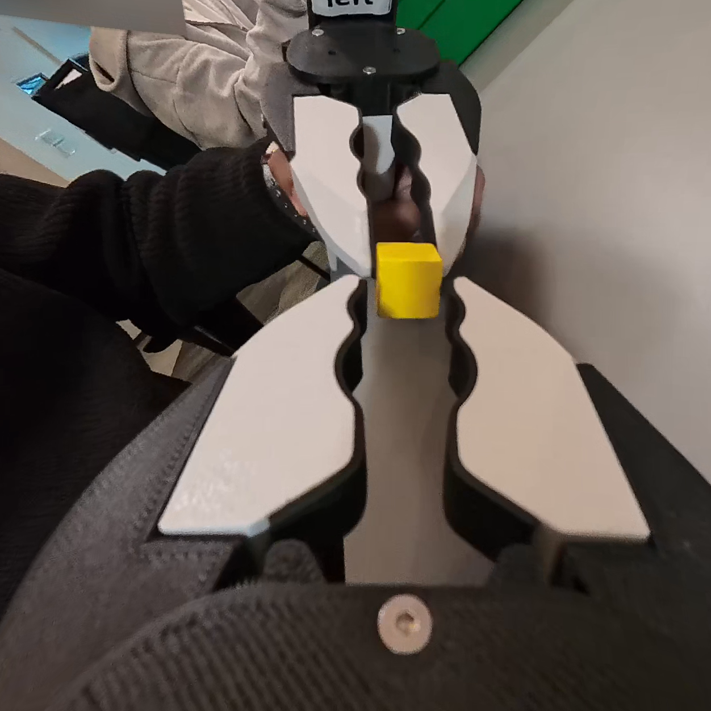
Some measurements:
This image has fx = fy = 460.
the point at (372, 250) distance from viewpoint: 15.2 cm
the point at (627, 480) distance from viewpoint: 6.9 cm
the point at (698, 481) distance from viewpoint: 6.8 cm
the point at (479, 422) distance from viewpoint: 8.1 cm
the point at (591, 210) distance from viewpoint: 18.8 cm
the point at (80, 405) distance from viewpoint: 30.6 cm
